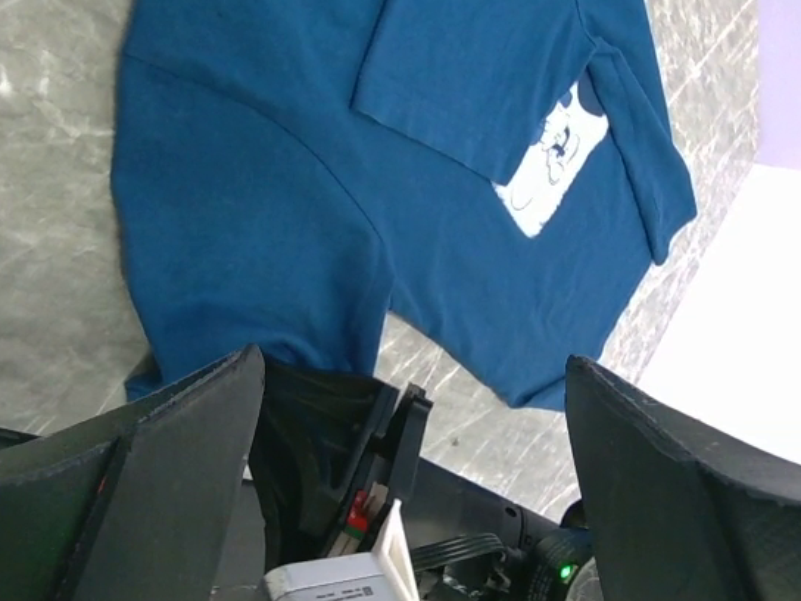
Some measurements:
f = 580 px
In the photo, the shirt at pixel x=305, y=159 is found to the left of the gripper.
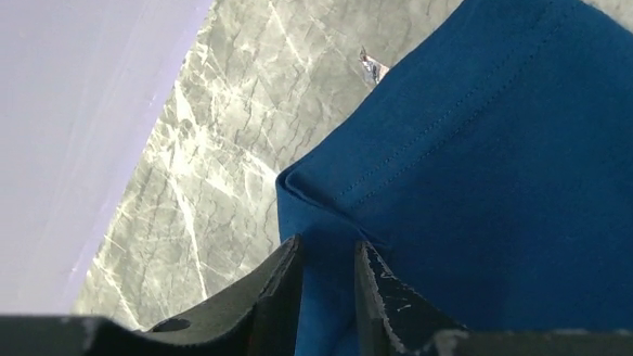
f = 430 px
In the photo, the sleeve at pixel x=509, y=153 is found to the right of the gripper.
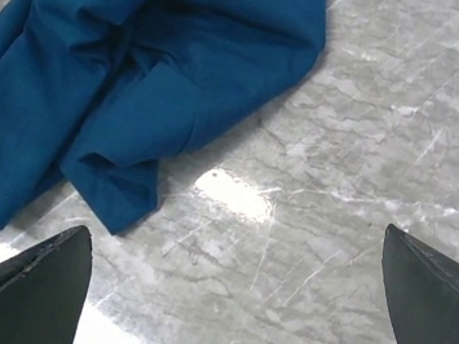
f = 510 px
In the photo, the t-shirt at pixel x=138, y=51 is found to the left of the gripper.
